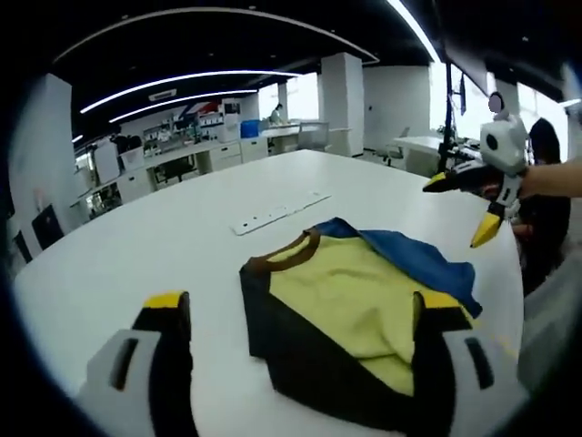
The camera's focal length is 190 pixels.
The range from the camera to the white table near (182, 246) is 0.362m.
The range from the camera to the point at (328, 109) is 4.158m.
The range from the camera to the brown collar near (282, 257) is 0.321m.
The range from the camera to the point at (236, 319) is 0.220m.
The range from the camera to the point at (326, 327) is 0.199m.
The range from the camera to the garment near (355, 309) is 0.215m.
